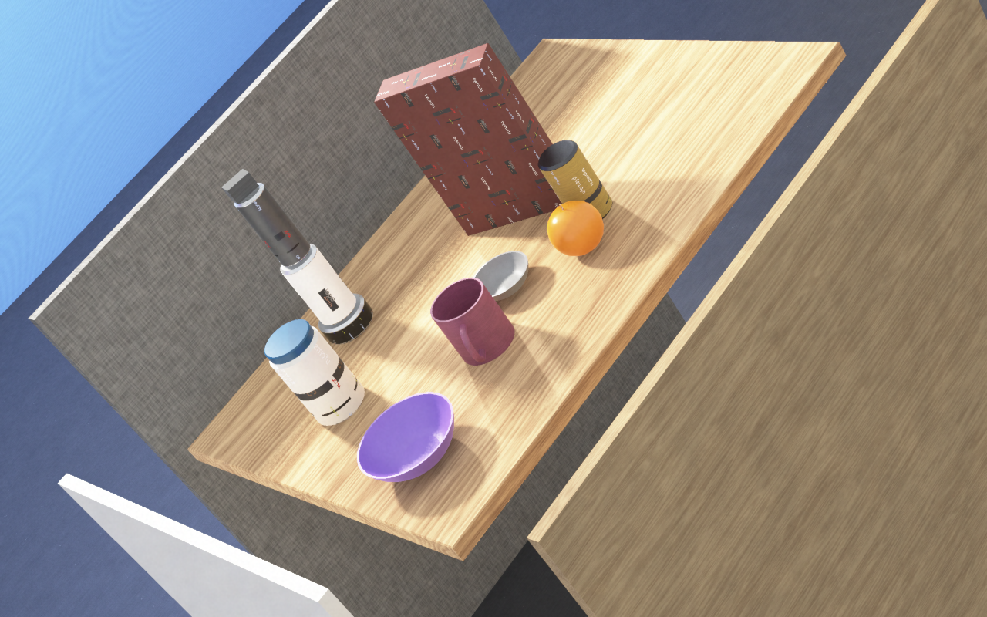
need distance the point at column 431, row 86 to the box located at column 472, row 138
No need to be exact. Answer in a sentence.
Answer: distance from the point at column 431, row 86 to the box located at column 472, row 138 is roughly 0.1 m
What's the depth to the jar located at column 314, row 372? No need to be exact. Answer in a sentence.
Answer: From the look of it, the jar located at column 314, row 372 is 2.4 m from the camera.
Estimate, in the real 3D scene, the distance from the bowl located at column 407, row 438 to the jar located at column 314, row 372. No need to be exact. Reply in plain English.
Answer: Straight-line distance, the bowl located at column 407, row 438 to the jar located at column 314, row 372: 0.2 m.
